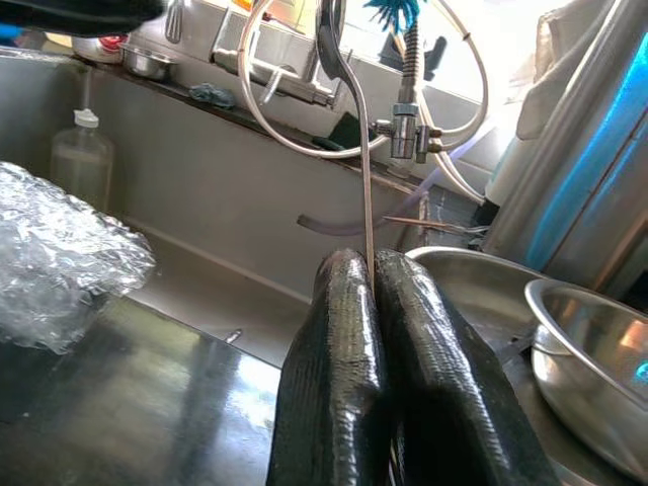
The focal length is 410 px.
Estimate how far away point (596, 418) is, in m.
0.165
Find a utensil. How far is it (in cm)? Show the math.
Location: (149, 65)
Opposite edges: (122, 57), (170, 70)
Apparent span = sqrt((170 - 122)^2 + (70 - 57)^2) = 50 px
Physical span: about 7.2 cm
Distance from the camera = focal length * physical span / apparent span = 410 * 7.2 / 50 = 59.0 cm
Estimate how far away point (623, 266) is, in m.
0.288
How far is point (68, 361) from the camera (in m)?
0.138
